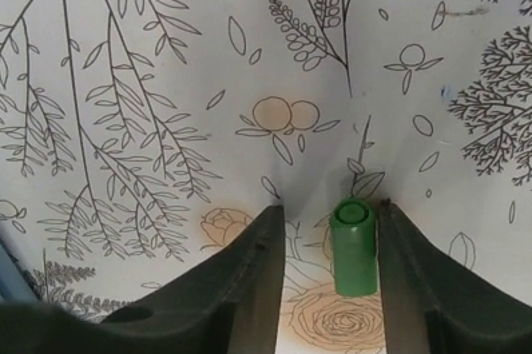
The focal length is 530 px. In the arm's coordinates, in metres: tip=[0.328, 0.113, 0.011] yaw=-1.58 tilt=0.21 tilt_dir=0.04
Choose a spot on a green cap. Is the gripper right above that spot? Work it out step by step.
Green cap: pixel (353, 245)
Spot straight below the gripper: (332, 217)
Gap right in the picture ~ 0.006 m
Gap up in the picture ~ -0.007 m
Picture right, in the arm's axes = (cos(yaw), sin(yaw)) = (cos(-1.58), sin(-1.58)) = (-0.009, -1.000)
Picture up, in the arm's axes = (-sin(yaw), cos(yaw)) = (1.000, -0.009)
Move = gap right * picture right + gap up * picture up = 0.006 * (-0.009, -1.000) + (-0.007) * (1.000, -0.009) = (-0.007, -0.006) m
Target = tip + move = (0.328, 0.113) + (-0.007, -0.006) = (0.321, 0.107) m
Distance to move = sqrt((-0.007)**2 + (-0.006)**2) = 0.009 m
Lined up (within 0.02 m)? 0.009 < 0.02, so yes
